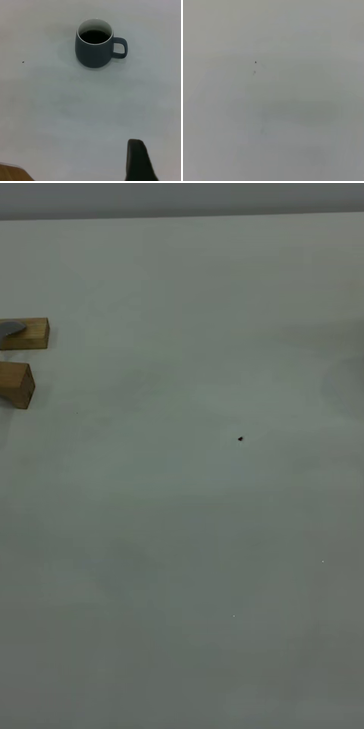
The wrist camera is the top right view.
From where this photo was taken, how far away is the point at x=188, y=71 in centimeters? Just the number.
56.3
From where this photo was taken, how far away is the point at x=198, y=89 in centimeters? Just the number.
54.3
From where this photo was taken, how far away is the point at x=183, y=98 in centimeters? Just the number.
53.7
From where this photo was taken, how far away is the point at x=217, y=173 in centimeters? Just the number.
47.0
